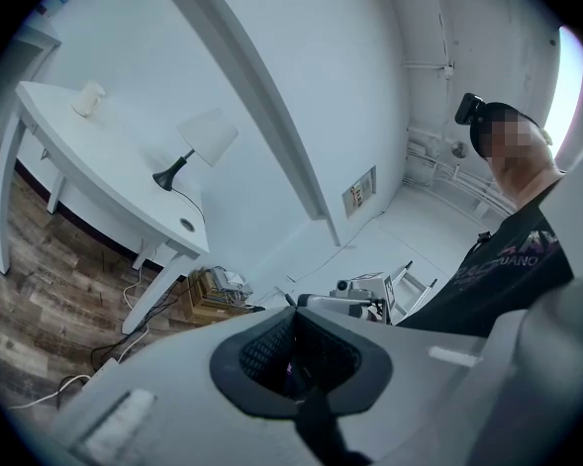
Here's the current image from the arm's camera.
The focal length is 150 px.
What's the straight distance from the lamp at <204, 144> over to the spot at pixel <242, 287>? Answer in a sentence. It comes to 113 cm.
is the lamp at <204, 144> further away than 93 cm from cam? no
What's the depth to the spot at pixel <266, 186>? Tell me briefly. 108 cm.
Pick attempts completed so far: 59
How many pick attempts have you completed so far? I have completed 59 pick attempts so far.
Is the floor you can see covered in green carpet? No, the floor has a brown wood-plank look.
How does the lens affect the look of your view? The wide-angle lens bends the scene and leaves dark corners around the view.
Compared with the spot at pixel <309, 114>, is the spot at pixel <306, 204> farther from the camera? yes
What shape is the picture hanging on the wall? Rectangular
